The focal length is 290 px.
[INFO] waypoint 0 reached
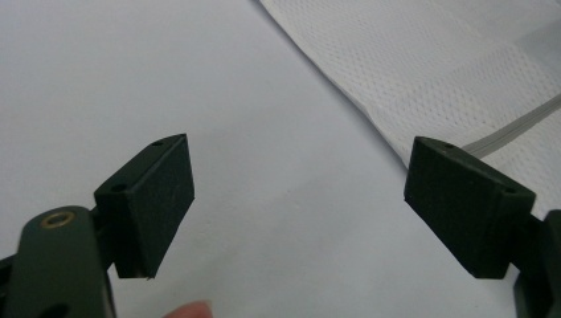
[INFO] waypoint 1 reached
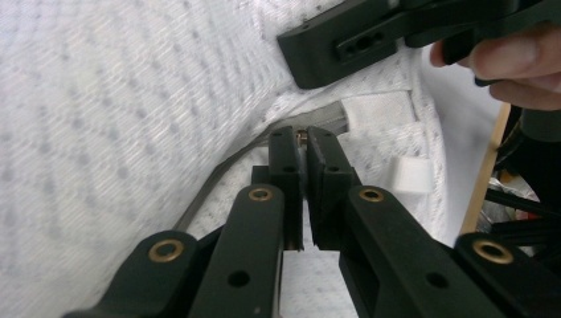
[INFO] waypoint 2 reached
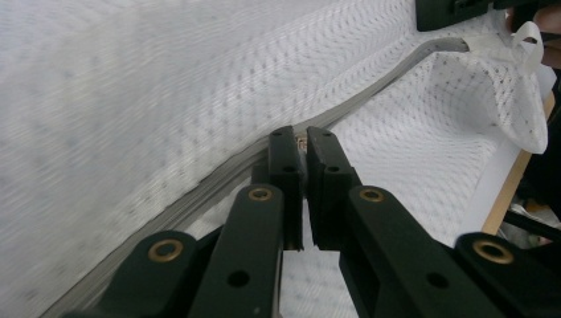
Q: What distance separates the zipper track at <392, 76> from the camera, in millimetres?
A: Maybe 184 mm.
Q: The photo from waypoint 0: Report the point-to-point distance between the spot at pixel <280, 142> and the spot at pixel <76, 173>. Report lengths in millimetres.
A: Roughly 123 mm.
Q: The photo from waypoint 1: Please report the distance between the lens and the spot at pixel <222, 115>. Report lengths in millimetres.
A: Roughly 121 mm from the viewpoint.
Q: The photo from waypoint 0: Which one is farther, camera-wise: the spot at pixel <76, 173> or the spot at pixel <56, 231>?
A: I'd go with the spot at pixel <76, 173>.
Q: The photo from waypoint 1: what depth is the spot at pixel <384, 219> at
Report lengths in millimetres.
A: 66 mm.
